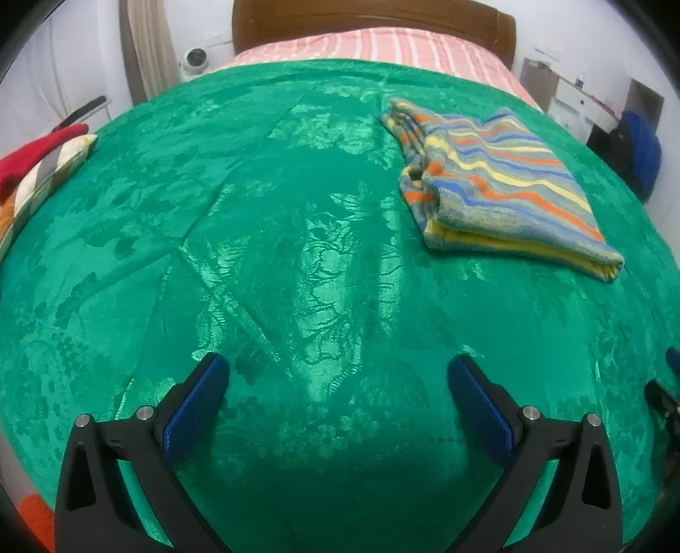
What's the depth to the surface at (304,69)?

526 mm

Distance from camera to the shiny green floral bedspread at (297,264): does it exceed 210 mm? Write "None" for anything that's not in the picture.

no

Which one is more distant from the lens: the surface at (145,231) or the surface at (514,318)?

the surface at (145,231)

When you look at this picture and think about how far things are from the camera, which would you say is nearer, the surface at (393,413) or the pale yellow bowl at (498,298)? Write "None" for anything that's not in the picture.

None

